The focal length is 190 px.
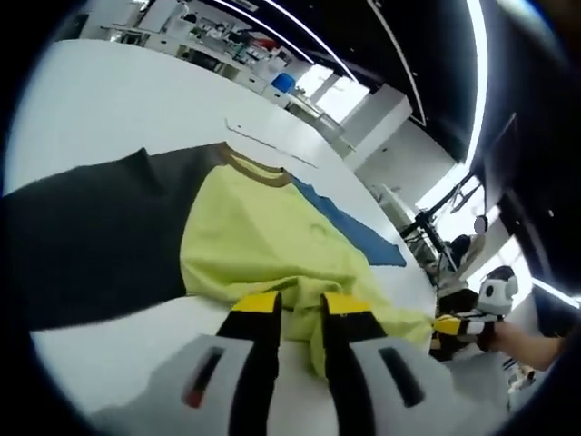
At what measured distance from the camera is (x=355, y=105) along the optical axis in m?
4.885

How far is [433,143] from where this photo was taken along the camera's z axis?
3.920m

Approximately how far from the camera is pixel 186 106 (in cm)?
28.3

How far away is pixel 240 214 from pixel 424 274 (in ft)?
2.599

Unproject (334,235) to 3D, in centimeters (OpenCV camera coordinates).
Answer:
(5.9, 4.0, 31.4)

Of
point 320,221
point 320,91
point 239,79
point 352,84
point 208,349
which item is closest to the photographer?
point 208,349

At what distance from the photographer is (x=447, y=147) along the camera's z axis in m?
3.633

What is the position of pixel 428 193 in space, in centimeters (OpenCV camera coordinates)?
(320.5, -44.3, 397.2)

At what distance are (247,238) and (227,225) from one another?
0.023 meters

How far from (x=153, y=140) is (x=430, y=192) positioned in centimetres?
511.6

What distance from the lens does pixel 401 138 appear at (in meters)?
4.491

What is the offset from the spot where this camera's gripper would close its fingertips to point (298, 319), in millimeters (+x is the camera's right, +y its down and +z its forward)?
(2, 36, 12)

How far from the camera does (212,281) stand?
0.123 m

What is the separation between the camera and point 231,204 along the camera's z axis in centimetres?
19.2

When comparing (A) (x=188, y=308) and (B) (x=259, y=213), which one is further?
(B) (x=259, y=213)

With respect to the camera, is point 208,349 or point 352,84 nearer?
point 208,349

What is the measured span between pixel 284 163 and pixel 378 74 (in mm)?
5064

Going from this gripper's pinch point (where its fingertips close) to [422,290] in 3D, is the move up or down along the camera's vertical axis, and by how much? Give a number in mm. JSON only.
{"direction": "down", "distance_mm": 209}

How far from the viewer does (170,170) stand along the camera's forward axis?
16.6cm

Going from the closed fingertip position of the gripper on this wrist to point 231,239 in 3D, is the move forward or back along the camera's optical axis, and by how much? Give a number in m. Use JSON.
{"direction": "forward", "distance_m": 0.037}

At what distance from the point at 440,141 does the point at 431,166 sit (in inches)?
31.27

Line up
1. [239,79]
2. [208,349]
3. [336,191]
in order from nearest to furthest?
[208,349] → [336,191] → [239,79]

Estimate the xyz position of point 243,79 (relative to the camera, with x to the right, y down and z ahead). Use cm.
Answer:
(-63.9, -151.8, 174.5)

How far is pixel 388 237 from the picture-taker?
22.81 inches

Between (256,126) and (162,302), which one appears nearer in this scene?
(162,302)

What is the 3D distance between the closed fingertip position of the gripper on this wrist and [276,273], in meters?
0.034

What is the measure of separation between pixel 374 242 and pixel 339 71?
694.7cm
